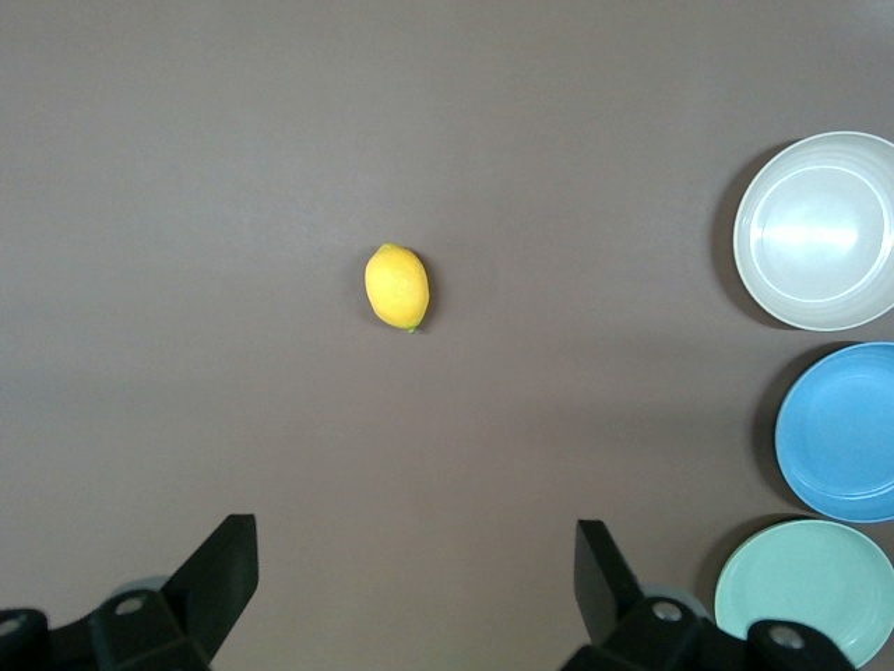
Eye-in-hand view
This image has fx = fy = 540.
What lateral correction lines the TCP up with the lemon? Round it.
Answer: 5 centimetres left
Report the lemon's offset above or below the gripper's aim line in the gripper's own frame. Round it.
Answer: 10 centimetres up
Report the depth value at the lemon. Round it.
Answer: 54 centimetres
